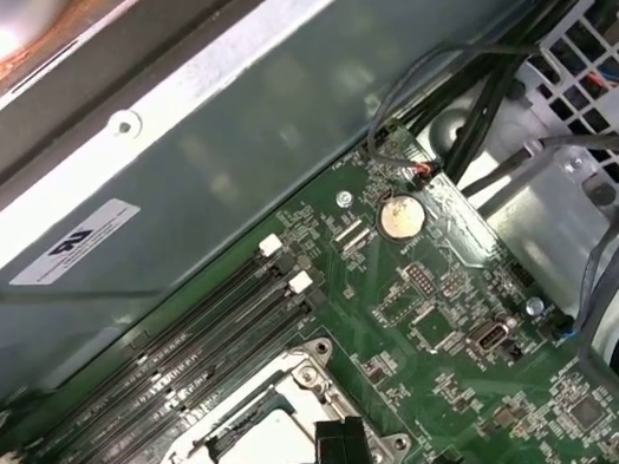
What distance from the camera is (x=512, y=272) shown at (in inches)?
8.36

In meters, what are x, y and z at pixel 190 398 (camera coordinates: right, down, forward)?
(-0.054, 0.076, 0.211)

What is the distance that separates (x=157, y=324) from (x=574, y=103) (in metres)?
0.22

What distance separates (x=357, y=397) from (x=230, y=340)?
0.06m

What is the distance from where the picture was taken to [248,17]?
7.2 centimetres

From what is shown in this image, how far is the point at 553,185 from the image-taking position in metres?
0.23

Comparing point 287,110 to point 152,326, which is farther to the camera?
point 152,326

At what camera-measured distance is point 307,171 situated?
215 millimetres

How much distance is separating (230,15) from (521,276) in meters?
0.18

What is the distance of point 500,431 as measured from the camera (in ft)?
0.68

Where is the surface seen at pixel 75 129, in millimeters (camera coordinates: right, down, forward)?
(-35, -15, 71)

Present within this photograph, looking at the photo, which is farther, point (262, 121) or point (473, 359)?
point (473, 359)

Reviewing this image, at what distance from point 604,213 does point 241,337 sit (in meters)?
0.19

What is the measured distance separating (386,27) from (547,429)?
0.611 feet

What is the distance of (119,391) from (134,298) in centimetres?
5.9

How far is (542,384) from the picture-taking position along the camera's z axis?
0.21 metres

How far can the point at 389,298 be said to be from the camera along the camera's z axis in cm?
21.5

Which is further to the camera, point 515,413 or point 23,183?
point 515,413

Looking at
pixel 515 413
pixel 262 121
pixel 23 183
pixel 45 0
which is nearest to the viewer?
pixel 23 183

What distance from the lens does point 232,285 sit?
0.705ft

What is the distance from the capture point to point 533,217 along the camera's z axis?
0.23m

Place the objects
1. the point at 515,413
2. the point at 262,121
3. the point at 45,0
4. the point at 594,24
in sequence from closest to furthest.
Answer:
1. the point at 262,121
2. the point at 594,24
3. the point at 515,413
4. the point at 45,0

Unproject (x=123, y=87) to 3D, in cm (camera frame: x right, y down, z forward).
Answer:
(-2.8, -2.2, 7.2)
